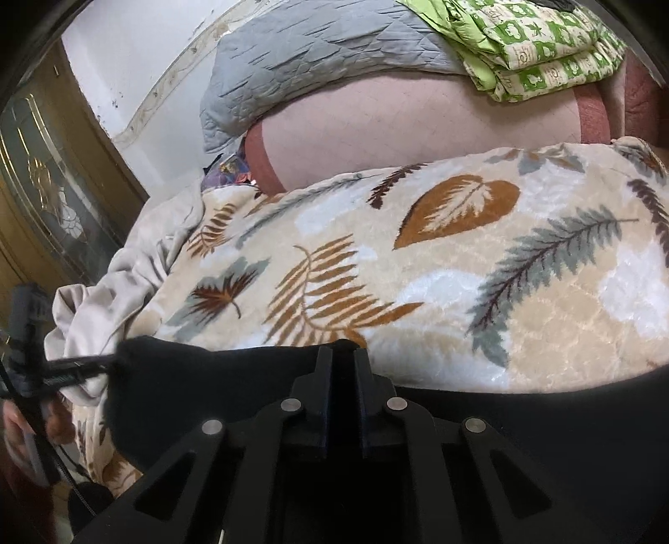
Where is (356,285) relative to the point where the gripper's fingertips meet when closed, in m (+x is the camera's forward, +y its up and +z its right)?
(0.106, 0.039, 0.013)

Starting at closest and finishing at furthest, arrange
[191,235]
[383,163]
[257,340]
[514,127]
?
[257,340] → [514,127] → [383,163] → [191,235]

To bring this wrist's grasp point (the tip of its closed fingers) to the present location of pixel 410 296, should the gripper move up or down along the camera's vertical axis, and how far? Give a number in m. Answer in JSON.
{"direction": "up", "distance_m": 0.030}

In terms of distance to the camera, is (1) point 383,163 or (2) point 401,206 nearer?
(2) point 401,206

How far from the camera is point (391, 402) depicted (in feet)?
0.251

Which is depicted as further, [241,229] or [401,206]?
[241,229]

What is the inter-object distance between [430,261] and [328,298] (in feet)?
0.324

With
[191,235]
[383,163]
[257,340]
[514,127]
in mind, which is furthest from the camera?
[191,235]

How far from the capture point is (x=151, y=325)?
33.8 cm

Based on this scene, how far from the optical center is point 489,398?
0.386ft

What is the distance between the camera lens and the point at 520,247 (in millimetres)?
185

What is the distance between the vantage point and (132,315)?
0.330m

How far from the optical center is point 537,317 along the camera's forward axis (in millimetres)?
143

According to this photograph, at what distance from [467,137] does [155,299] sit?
0.596m

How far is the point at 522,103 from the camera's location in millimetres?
248

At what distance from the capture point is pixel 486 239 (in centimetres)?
20.8

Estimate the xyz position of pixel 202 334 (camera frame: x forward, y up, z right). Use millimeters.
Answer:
(280, -56, -169)

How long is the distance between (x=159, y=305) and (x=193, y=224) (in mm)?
272

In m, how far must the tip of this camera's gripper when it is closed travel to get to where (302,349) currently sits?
0.063

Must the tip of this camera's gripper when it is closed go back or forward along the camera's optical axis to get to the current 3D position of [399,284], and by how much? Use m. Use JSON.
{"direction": "forward", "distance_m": 0.086}

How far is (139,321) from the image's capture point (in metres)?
0.333

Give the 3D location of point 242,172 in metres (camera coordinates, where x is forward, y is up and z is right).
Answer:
(0.558, 0.286, -0.243)

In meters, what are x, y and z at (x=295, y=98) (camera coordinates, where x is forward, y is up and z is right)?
(0.408, 0.381, -0.092)

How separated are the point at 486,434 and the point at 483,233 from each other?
20.3 centimetres

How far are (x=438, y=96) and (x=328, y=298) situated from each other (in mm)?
366

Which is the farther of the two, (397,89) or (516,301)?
(397,89)

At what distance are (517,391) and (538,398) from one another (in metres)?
0.018
